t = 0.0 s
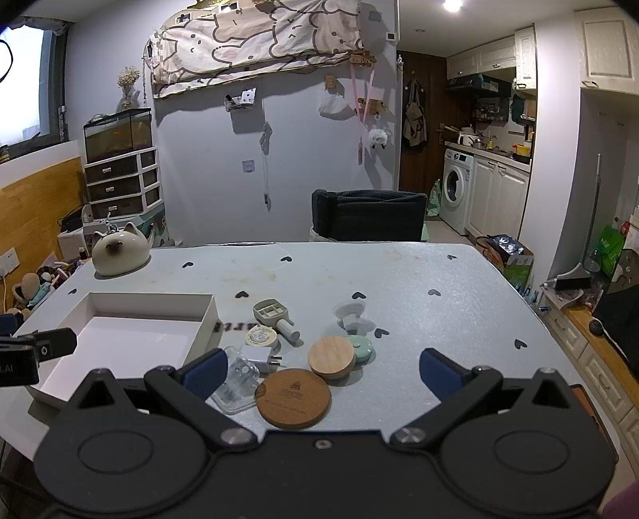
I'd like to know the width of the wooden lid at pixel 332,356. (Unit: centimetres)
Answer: I'd say 6.7 centimetres.
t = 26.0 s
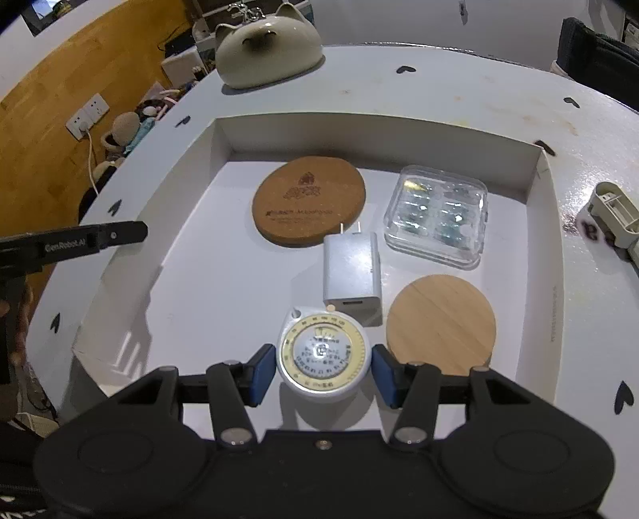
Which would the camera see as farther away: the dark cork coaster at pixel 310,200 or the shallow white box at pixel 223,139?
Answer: Looks like the shallow white box.
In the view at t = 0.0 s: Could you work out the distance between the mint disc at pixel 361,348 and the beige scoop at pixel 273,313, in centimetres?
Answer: It's about 17.1 centimetres.
